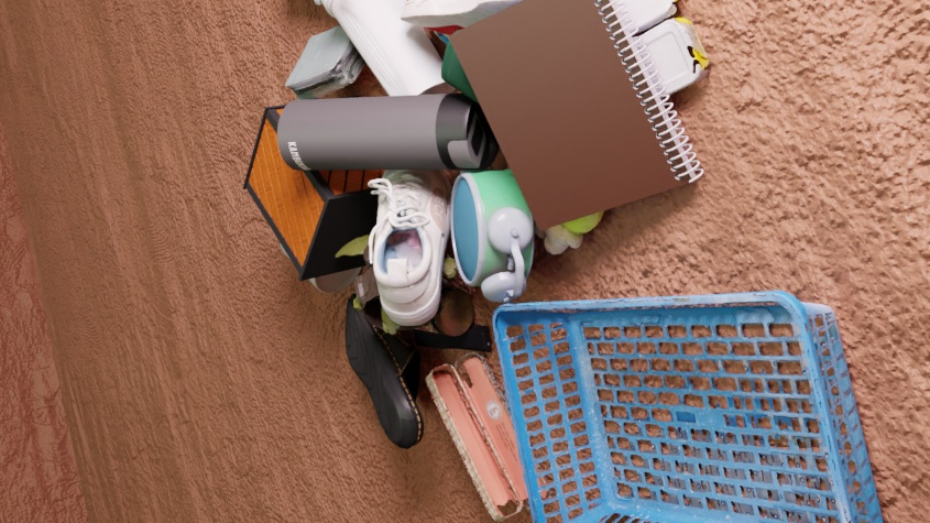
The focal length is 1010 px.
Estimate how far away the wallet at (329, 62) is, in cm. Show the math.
Edges: (288, 87), (353, 44)
True size parallel to the image plane ~ 10.1 cm
Size in pixels = sqrt((353 - 288)**2 + (87 - 44)**2) = 78 px
Depth = focal length * true size / size in pixels = 1010 * 10.1 / 78 = 130.8 cm
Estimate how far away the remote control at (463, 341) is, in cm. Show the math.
Edges: (411, 332), (492, 338)
True size parallel to the image plane ~ 9.9 cm
Size in pixels = sqrt((492 - 411)**2 + (338 - 332)**2) = 81 px
Depth = focal length * true size / size in pixels = 1010 * 9.9 / 81 = 123.4 cm
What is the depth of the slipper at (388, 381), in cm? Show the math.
Edges: (351, 294), (422, 435)
True size parallel to the image plane ~ 20.2 cm
Size in pixels = sqrt((422 - 351)**2 + (435 - 294)**2) = 158 px
Depth = focal length * true size / size in pixels = 1010 * 20.2 / 158 = 129.1 cm
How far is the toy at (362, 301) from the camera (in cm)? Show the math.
Edges: (382, 327), (453, 260)
True size parallel to the image plane ~ 11.4 cm
Size in pixels = sqrt((453 - 382)**2 + (327 - 260)**2) = 98 px
Depth = focal length * true size / size in pixels = 1010 * 11.4 / 98 = 117.5 cm
